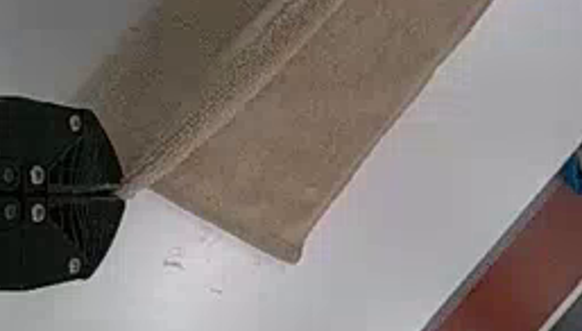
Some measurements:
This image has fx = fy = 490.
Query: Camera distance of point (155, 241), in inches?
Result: 13.3in
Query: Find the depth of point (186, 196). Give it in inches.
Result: 13.2in
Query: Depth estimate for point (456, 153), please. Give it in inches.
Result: 17.8in
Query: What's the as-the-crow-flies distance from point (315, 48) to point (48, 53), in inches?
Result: 6.5in
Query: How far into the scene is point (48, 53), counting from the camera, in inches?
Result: 10.3in
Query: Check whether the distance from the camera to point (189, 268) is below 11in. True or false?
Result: false
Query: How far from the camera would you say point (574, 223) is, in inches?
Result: 92.8in
